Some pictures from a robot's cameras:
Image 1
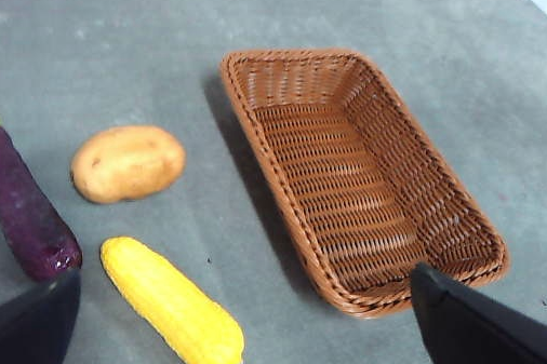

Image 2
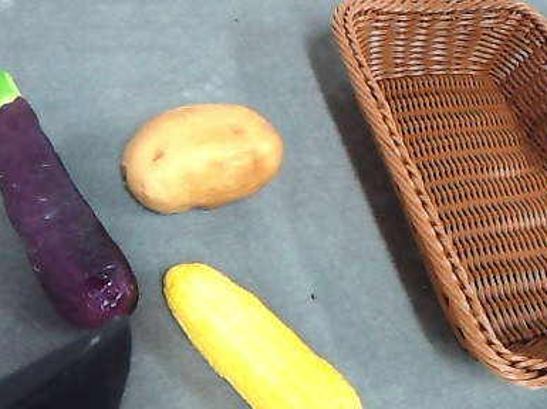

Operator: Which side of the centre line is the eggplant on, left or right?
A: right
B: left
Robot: B
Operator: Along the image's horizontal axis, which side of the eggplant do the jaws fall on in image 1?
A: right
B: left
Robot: A
